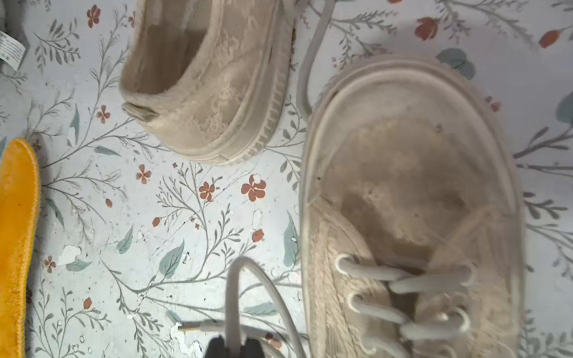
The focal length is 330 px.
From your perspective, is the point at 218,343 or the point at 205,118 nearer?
the point at 218,343

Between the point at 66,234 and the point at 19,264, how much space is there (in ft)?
0.155

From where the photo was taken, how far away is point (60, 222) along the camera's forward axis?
0.890 ft

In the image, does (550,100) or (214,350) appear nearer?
(214,350)

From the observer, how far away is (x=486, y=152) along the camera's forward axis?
144mm

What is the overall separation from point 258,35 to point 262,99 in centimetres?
3.4

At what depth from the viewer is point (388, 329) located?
142 millimetres

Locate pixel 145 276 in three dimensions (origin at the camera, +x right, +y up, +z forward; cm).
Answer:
(-11.2, -7.1, 24.6)

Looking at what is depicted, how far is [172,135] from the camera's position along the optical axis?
0.528ft

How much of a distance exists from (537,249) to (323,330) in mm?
111

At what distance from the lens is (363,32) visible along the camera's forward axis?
20.1cm

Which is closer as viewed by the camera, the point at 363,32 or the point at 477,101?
the point at 477,101

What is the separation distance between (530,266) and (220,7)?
0.615 feet

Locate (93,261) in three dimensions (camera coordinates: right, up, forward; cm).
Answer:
(-16.6, -6.6, 26.1)

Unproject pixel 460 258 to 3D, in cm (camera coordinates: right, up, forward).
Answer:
(6.6, -2.9, 14.3)

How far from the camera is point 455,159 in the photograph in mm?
146

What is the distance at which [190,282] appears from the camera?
23.5cm

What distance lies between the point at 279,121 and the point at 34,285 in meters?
0.276

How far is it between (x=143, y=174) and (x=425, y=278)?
0.655 feet

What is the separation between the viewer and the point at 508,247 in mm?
147

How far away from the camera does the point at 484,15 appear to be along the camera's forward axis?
7.31 inches

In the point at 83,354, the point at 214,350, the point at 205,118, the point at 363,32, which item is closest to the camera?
the point at 214,350

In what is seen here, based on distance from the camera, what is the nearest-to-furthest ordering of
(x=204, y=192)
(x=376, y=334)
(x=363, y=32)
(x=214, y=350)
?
(x=214, y=350)
(x=376, y=334)
(x=363, y=32)
(x=204, y=192)
